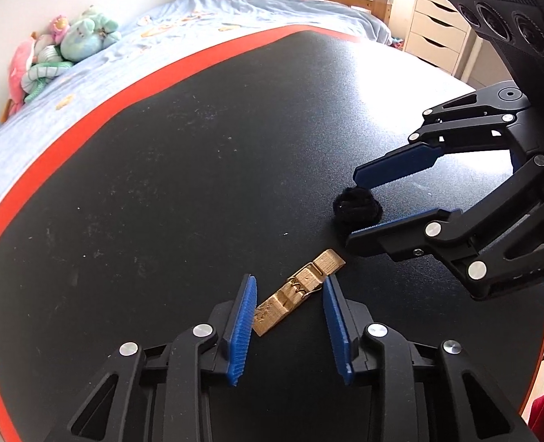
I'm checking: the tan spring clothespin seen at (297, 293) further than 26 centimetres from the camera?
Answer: No
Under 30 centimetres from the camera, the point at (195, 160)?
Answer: Yes
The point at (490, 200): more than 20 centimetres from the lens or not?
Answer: No
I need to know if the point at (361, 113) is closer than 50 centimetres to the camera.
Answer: Yes
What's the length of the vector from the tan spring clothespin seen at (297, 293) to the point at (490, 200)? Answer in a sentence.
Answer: The distance separating the tan spring clothespin seen at (297, 293) and the point at (490, 200) is roughly 9.8 centimetres.
